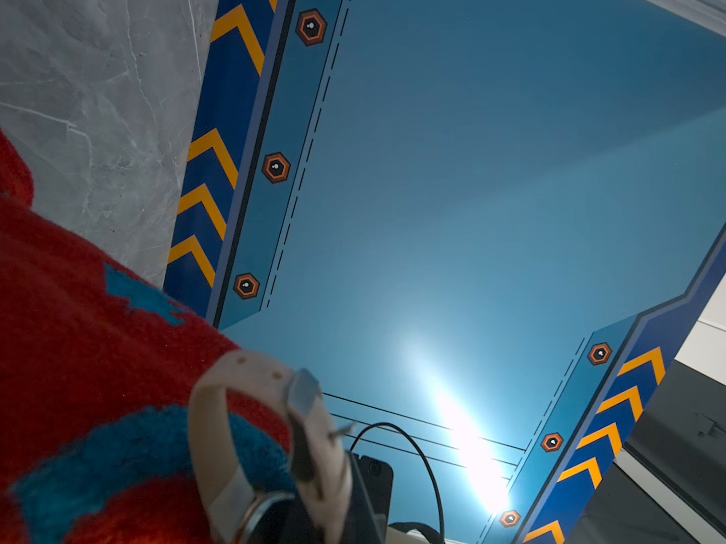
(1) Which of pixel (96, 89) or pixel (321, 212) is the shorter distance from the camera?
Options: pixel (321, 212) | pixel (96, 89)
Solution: pixel (96, 89)
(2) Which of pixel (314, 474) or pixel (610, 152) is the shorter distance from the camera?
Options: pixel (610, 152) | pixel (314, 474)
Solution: pixel (314, 474)
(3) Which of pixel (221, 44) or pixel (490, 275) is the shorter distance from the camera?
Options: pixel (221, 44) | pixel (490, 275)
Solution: pixel (221, 44)
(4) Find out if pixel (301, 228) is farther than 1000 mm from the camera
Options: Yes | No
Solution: No
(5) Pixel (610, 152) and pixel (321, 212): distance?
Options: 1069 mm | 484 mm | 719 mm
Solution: 484 mm
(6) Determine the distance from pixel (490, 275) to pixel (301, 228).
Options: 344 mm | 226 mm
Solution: 344 mm
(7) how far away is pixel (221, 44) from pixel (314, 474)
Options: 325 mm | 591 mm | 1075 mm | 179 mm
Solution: 591 mm
